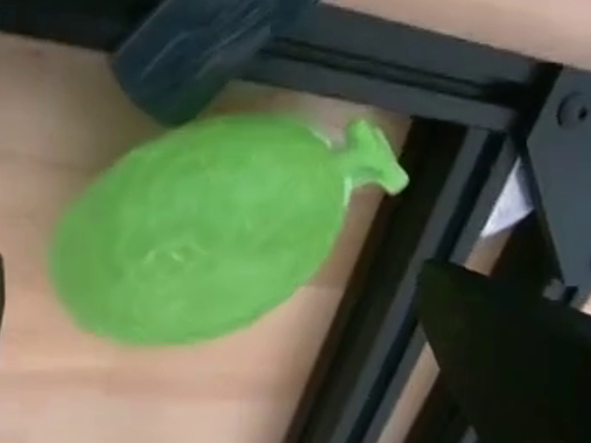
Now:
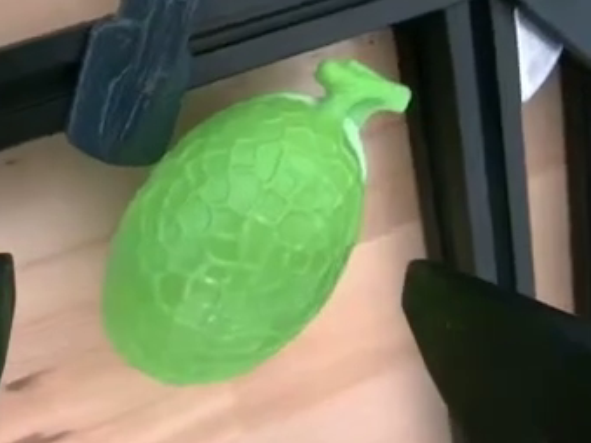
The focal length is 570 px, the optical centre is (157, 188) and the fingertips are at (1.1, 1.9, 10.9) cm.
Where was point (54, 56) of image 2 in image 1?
out of view
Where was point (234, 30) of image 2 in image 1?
[302, 49]
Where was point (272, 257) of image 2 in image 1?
[239, 262]
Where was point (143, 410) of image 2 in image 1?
[20, 336]
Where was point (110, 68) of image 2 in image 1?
[183, 23]
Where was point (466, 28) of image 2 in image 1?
[475, 152]
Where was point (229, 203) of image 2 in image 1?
[229, 196]
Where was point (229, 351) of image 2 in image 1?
[156, 325]
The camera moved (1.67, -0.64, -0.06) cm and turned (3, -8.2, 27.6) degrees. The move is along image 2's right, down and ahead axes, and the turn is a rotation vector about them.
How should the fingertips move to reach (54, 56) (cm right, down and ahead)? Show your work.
In image 1: out of view, so can't triangulate
Depth: about 12.4 cm
Right of the camera = (x - centre x) * depth / focal length = (54 - 157) * 12.4 / 570 = -2.2 cm
Down from the camera = (y - centre y) * depth / focal length = (56 - 188) * 12.4 / 570 = -2.9 cm
From the fingertips = (right, down, depth) - fingertips = (-2.2, -2.9, 12.4) - (1.1, 1.9, 10.9) = (-3.3, -4.8, 1.5) cm
Between the fingers? no
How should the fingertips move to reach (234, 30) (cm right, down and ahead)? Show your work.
In image 1: (302, 49)
Lens distortion: small
Without the rotation = (302, 49) rotated by (-3, 8.2, -27.6) degrees = (309, 3)
Shift in x = 309 - 234 = 75 px
Pixels from centre = 309 - 157 = 152 px
Depth = (focal length * move right - pixels from centre * move ahead) / shift = (570 * 1.67 - 152 * (-0.06)) / 75 = (951.9 - (-9.12)) / 75 = 961.02 / 75 = 12.8 cm
Right of the camera = (x - centre x) * depth / focal length = (234 - 157) * 12.8 / 570 = 1.7 cm
Down from the camera = (y - centre y) * depth / focal length = (30 - 188) * 12.8 / 570 = -3.5 cm
From the fingertips = (right, down, depth) - fingertips = (1.7, -3.5, 12.8) - (1.1, 1.9, 10.9) = (0.6, -5.4, 1.9) cm
Between the fingers? no
